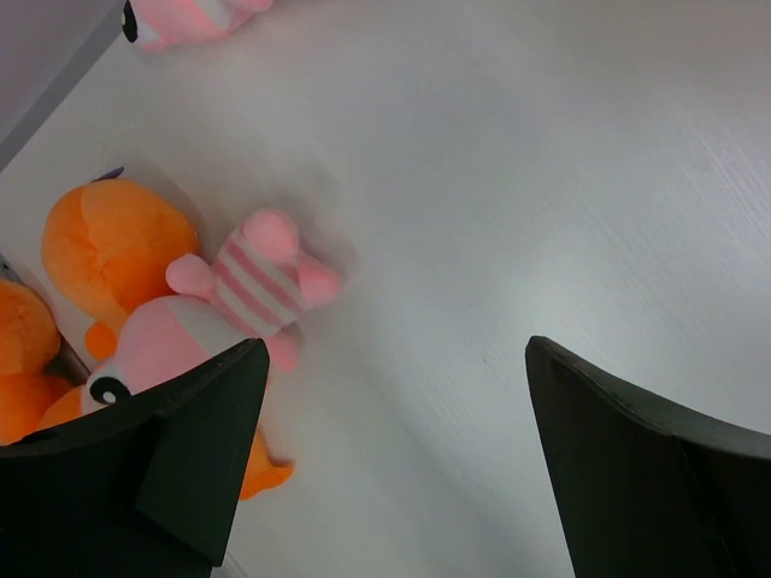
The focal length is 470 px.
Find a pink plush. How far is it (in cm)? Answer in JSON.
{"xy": [263, 282], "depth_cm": 36.0}
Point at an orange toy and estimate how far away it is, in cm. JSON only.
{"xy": [113, 235], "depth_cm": 35.6}
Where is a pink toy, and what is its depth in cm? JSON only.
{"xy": [159, 24], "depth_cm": 34.4}
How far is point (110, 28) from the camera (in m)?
0.419
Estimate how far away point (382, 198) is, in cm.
39.3
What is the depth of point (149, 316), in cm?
33.1
